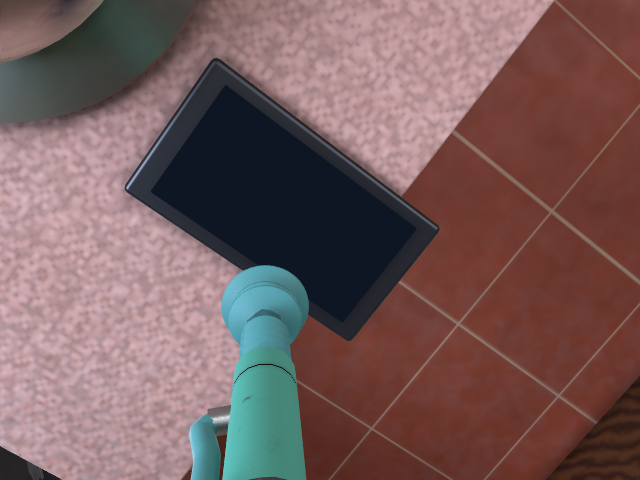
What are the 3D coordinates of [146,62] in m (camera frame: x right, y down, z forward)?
(-0.100, -0.102, 0.349)

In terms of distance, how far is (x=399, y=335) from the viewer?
50.19 inches

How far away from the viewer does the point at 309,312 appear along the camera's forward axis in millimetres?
402

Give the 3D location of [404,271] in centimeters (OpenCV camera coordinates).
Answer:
(5.6, 2.1, 40.1)

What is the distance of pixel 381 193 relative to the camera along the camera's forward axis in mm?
386

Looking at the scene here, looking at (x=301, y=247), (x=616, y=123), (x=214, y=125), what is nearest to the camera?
(x=214, y=125)

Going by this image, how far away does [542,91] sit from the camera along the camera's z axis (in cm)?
117.1

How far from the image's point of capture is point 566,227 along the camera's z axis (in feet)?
4.089

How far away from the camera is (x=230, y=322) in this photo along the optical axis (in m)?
0.215

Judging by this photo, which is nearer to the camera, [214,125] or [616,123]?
[214,125]

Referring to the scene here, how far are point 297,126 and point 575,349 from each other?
1150 mm

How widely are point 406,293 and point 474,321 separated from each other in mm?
163

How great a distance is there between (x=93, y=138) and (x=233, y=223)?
9.9cm

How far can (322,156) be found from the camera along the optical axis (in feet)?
1.235

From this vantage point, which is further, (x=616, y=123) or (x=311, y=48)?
(x=616, y=123)

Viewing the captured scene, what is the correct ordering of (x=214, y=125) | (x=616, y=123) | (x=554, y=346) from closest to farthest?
(x=214, y=125) < (x=616, y=123) < (x=554, y=346)

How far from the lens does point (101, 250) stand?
1.271ft

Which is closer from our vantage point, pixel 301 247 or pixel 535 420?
pixel 301 247

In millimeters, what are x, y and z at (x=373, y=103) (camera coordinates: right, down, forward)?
(33, -85, 379)

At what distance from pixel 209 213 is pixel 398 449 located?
1.108m

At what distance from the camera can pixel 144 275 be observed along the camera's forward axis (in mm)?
394

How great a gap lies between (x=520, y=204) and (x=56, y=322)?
40.09 inches

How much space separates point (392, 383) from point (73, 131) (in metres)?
1.052
